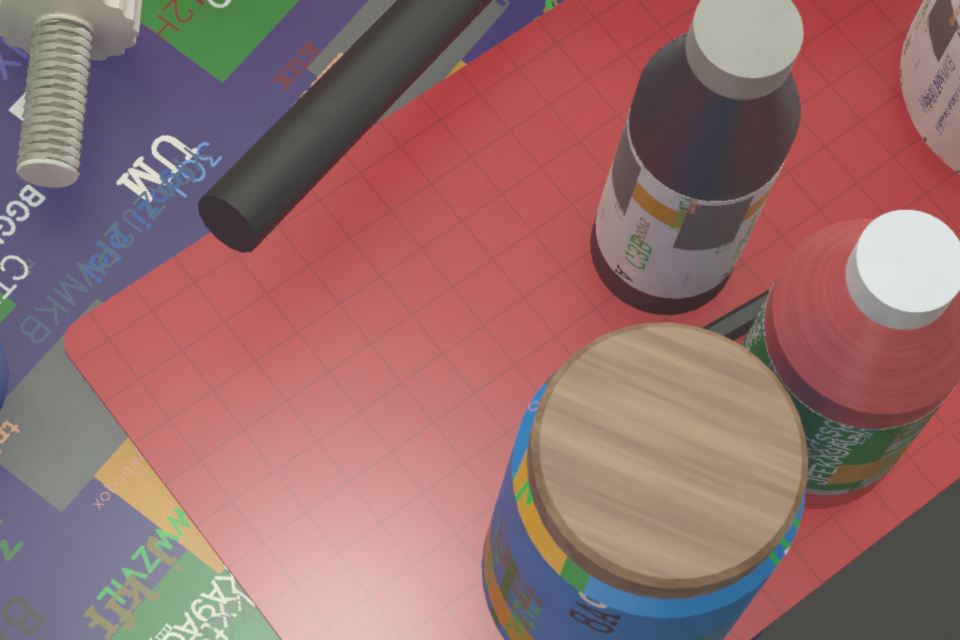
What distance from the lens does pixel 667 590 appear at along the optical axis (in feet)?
2.06

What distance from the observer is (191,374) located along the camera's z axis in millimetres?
766

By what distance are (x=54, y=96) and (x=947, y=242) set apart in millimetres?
285

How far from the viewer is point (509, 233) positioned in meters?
0.79

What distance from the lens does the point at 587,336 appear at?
0.78 metres

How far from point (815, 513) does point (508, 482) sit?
143 millimetres

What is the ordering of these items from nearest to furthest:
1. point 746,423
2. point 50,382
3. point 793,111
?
point 746,423 < point 793,111 < point 50,382

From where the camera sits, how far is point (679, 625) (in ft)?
2.14

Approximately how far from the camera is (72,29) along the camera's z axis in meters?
0.77

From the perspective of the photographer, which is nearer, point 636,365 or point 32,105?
point 636,365

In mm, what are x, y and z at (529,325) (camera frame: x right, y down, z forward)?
(16, 2, 782)

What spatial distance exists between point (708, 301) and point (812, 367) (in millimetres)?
110

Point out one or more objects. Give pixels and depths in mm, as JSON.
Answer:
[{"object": "jar", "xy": [645, 492], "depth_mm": 633}]

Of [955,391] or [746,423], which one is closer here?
[746,423]

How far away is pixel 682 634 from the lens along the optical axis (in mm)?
663

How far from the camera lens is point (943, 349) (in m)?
0.68

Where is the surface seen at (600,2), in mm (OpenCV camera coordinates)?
(41, -108, 827)

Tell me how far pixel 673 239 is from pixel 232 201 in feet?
0.43
